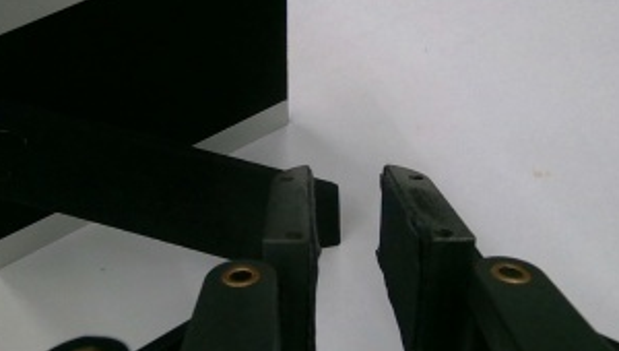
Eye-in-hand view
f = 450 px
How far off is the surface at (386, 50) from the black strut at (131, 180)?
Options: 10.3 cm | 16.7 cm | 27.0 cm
16.7 cm
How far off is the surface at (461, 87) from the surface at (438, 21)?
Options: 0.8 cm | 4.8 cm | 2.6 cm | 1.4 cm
4.8 cm
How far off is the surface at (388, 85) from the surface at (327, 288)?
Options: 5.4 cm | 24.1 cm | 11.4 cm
11.4 cm
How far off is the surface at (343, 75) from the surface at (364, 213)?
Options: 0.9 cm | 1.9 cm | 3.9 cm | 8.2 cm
8.2 cm
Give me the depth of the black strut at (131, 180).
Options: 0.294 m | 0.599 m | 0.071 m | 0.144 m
0.144 m
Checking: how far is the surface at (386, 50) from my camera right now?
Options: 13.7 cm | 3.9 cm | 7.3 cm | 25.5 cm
25.5 cm
